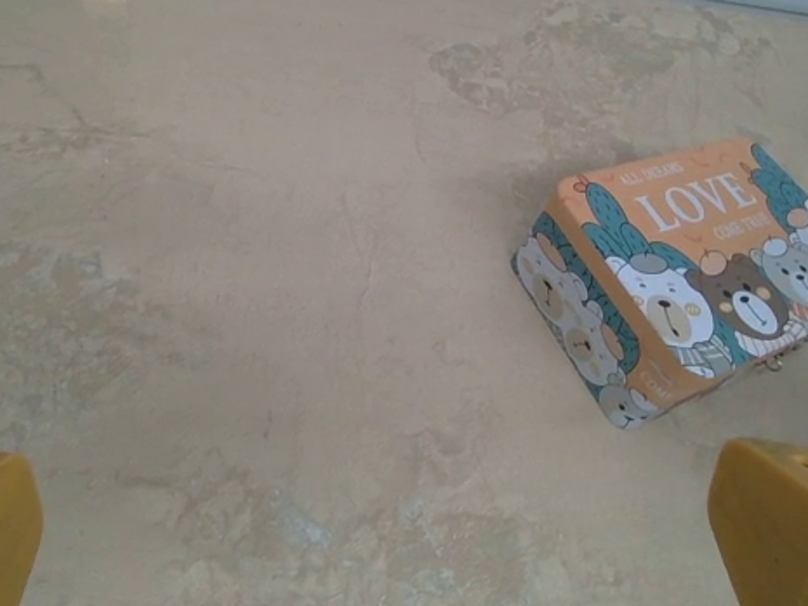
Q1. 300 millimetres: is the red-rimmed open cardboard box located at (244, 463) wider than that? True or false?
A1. red-rimmed open cardboard box not visible

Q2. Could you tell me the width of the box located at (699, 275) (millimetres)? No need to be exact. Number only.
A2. 130

